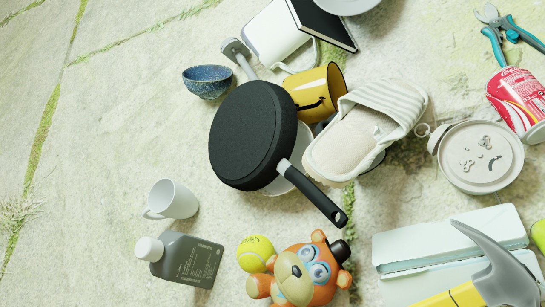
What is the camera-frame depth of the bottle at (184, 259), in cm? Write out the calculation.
Edges: (135, 245), (217, 271)
Physical span across the view ≈ 15.0 cm
Apparent span = sqrt((217 - 135)^2 + (271 - 245)^2) = 86 px
Focal length ≈ 390 px
Distance from the camera = focal length * physical span / apparent span = 390 * 15.0 / 86 = 68.0 cm
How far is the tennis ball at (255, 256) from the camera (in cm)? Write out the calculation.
Edges: (255, 234), (255, 273)
Physical span across the view ≈ 6.6 cm
Apparent span = 273 - 234 = 39 px
Distance from the camera = focal length * physical span / apparent span = 390 * 6.6 / 39 = 66.0 cm
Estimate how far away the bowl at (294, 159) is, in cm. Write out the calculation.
Edges: (307, 126), (267, 196)
Physical span across the view ≈ 14.6 cm
Apparent span = sqrt((307 - 267)^2 + (196 - 126)^2) = 81 px
Distance from the camera = focal length * physical span / apparent span = 390 * 14.6 / 81 = 70.3 cm
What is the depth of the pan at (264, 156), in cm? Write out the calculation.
Edges: (268, 81), (336, 226)
Physical span across the view ≈ 26.7 cm
Apparent span = sqrt((336 - 268)^2 + (226 - 81)^2) = 160 px
Distance from the camera = focal length * physical span / apparent span = 390 * 26.7 / 160 = 65.1 cm
